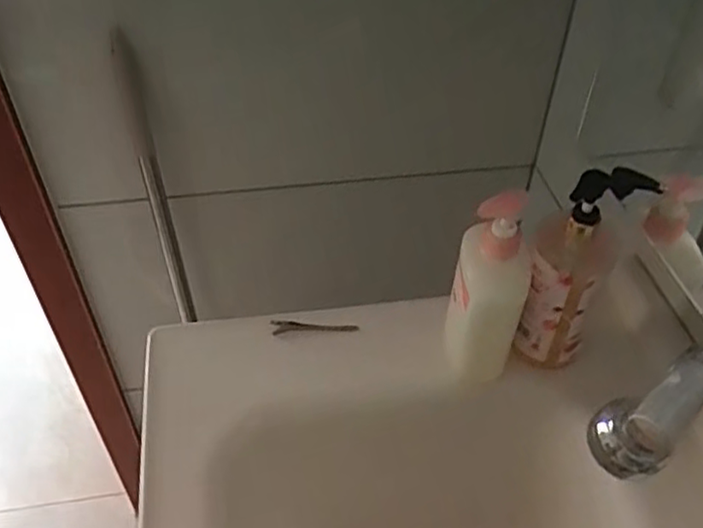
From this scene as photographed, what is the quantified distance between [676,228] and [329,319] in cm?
33.1

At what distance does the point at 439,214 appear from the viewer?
129.3cm

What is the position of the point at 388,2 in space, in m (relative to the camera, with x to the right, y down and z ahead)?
(0.030, -0.215, 0.551)

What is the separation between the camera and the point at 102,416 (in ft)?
3.628

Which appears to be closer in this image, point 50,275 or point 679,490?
point 679,490

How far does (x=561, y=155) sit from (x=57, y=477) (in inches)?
49.21

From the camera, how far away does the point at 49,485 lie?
1.463 meters

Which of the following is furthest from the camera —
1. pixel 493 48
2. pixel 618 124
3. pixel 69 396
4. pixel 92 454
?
pixel 69 396

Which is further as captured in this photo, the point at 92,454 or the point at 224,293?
the point at 92,454

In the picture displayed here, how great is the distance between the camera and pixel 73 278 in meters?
0.938

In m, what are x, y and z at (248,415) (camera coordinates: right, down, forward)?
(-0.098, 0.146, 0.643)

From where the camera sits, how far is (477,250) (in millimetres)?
568

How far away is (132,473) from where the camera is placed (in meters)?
1.163

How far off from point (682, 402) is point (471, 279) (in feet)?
0.745

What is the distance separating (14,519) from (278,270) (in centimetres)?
79.1

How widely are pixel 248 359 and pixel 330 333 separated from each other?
0.280ft

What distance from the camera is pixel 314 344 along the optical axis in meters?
0.667

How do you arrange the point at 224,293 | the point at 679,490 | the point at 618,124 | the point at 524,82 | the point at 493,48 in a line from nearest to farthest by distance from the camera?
the point at 679,490 < the point at 493,48 < the point at 524,82 < the point at 618,124 < the point at 224,293

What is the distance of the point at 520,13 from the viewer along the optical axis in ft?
2.444

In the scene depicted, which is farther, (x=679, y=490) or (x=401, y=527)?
(x=401, y=527)

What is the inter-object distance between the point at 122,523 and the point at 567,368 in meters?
1.137

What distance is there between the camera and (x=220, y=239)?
112.0 cm

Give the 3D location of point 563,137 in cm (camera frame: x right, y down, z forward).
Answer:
(30.0, -17.8, 94.8)
